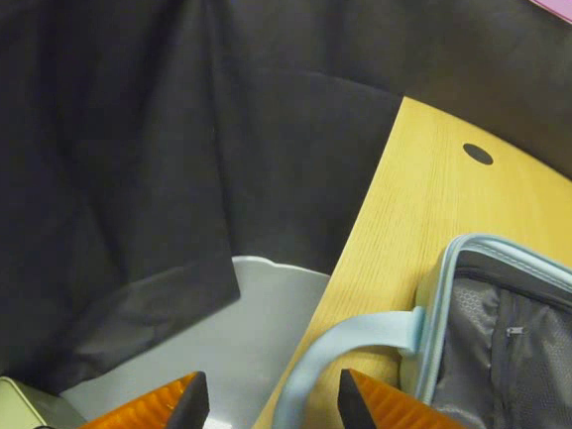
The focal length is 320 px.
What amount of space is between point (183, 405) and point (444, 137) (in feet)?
1.660

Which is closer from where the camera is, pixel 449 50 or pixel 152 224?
pixel 449 50

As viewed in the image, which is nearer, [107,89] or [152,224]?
[107,89]

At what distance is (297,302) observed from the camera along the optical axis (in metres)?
0.971

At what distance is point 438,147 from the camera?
16.38 inches

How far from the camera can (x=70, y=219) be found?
425mm

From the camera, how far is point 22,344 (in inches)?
15.48

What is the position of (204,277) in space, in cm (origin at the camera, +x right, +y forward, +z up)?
(-22.0, 81.8, -19.2)

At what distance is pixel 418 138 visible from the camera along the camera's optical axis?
42.5cm

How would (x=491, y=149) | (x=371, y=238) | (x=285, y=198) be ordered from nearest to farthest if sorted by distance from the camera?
(x=371, y=238) < (x=491, y=149) < (x=285, y=198)

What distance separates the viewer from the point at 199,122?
0.543m

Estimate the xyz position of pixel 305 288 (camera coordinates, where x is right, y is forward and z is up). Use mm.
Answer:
(66, 1005, -274)

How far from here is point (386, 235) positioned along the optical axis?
0.273m

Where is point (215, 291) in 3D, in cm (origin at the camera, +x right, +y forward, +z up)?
(-20.0, 85.7, -24.7)

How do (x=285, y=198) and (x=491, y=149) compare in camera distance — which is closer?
(x=491, y=149)

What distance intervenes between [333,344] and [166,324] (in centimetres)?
75.7

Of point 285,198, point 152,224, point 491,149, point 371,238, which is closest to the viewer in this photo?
point 371,238

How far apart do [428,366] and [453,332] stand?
0.056 meters

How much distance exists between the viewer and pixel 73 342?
56.0 centimetres

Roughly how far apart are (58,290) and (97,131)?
1.102ft

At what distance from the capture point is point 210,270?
0.823m

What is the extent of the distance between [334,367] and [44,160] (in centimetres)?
43.1

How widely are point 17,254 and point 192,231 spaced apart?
1.319ft
